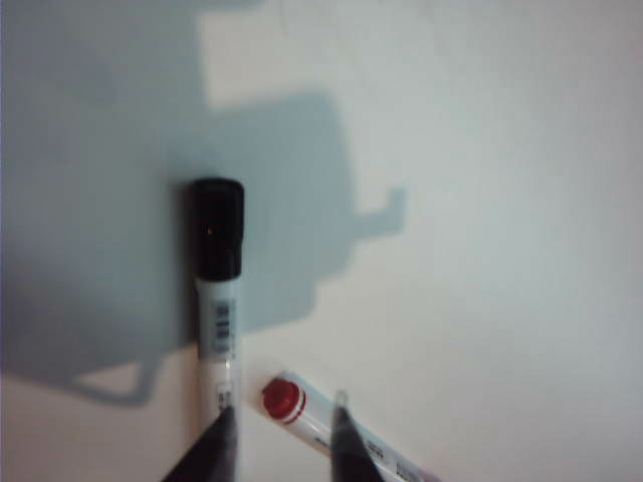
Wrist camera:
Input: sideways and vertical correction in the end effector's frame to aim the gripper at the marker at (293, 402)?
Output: left: 0.2 in, down: 2.4 in
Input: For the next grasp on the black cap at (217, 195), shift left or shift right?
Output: left
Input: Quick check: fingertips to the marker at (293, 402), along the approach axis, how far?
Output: roughly 2.4 in
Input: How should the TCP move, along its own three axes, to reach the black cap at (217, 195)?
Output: left: 1.0 in, up: 1.0 in, forward: 2.4 in
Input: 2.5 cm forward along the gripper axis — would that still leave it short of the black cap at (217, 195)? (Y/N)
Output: Y
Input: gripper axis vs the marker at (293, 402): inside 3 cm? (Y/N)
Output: N
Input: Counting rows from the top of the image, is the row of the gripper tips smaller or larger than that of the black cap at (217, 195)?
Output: larger
